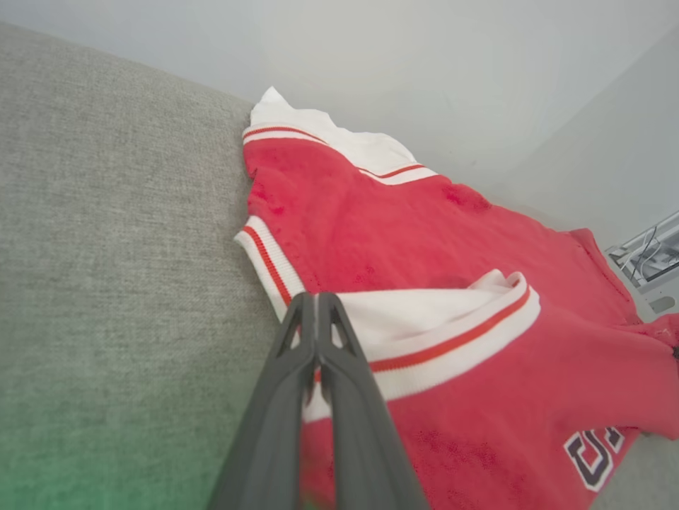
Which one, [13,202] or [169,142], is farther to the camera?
[169,142]

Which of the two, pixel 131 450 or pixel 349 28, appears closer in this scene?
pixel 131 450

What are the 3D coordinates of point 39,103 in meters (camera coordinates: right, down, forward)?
(-0.124, -0.063, 0.131)

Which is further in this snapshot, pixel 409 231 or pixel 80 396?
pixel 409 231

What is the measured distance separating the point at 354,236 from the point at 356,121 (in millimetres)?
303

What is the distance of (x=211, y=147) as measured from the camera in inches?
6.71

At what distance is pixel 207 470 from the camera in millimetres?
90

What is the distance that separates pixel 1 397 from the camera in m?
0.075

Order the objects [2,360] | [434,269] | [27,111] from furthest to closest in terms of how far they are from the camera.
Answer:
[434,269]
[27,111]
[2,360]

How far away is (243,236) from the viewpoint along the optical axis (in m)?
0.130

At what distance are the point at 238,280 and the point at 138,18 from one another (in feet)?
0.920

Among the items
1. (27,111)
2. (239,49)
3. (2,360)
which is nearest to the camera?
(2,360)

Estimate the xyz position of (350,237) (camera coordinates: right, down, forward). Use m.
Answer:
(0.005, -0.009, 0.170)

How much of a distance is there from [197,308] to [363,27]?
0.341 m

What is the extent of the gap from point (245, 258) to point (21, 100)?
0.113 meters

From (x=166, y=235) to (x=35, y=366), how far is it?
57 millimetres

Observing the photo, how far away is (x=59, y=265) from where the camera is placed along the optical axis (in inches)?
3.88

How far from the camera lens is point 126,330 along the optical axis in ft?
0.323

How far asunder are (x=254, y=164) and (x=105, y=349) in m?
0.111

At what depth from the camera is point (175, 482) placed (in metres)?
0.085

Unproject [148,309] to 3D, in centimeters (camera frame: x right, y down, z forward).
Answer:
(-6.0, 1.7, 10.5)

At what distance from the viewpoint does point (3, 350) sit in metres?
0.080

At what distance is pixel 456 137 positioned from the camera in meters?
0.512
